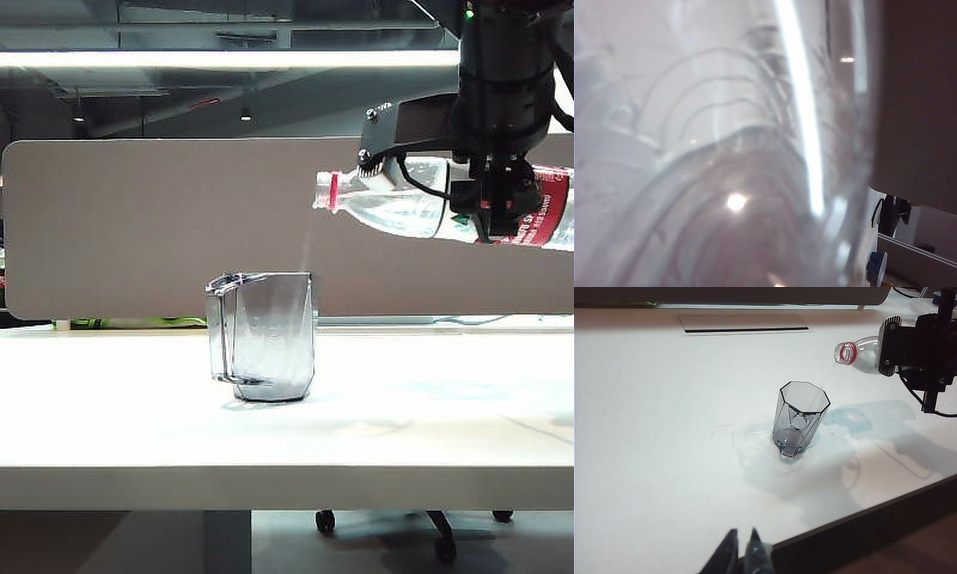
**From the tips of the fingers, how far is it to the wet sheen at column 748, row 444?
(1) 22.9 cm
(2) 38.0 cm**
(2) 38.0 cm

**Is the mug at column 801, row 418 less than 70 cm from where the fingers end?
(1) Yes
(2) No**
(1) Yes

